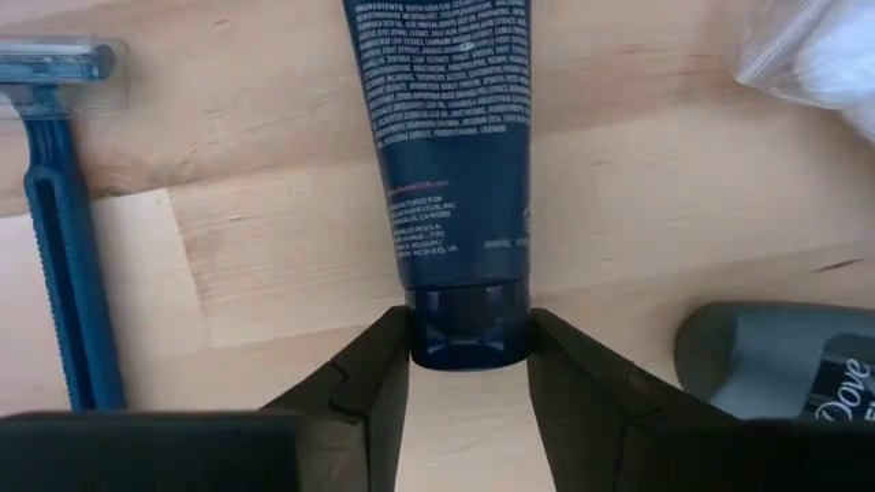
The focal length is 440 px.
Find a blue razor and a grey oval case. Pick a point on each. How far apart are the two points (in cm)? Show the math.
Blue razor: pixel (62, 234), depth ≈ 11.4 cm
Grey oval case: pixel (779, 362), depth ≈ 9.9 cm
Difference across the image ≈ 17.8 cm
Depth difference = 11.4 - 9.9 = 1.5 cm
Distance = sqrt(difference across the image^2 + depth difference^2) = sqrt(17.8^2 + 1.5^2) = 17.9 cm
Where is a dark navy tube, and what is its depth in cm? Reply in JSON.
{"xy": [445, 151], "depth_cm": 9.2}
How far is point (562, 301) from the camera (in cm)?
12.1
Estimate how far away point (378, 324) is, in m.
0.092
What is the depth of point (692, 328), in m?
0.114
